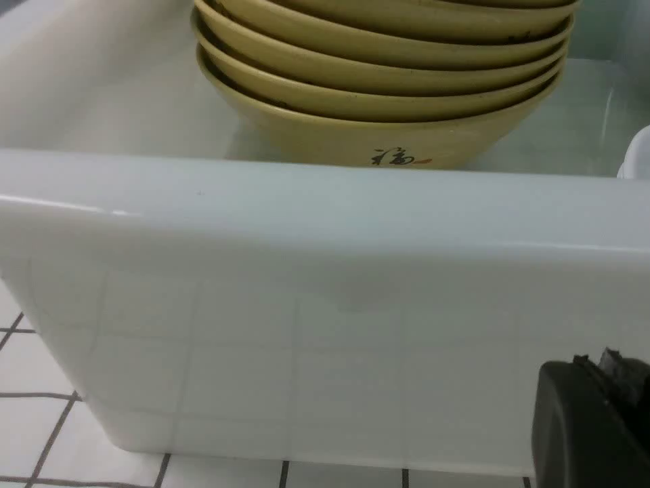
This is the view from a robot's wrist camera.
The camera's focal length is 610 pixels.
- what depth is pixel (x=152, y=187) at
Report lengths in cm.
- 13.7 centimetres
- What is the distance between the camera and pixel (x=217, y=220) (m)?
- 0.129 metres
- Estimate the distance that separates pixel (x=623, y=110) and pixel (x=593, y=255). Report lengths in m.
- 0.432 metres
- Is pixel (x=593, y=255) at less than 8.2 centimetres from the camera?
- no
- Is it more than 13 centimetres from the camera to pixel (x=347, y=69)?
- yes
